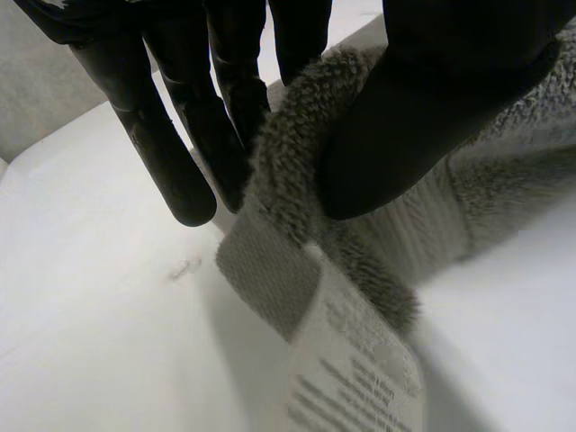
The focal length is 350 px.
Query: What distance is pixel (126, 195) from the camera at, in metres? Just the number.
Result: 0.359
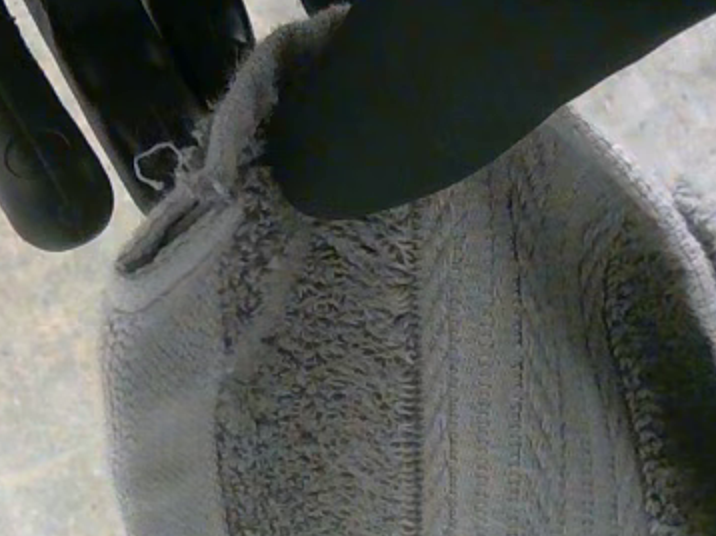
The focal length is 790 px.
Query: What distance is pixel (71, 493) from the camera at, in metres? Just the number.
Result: 0.652
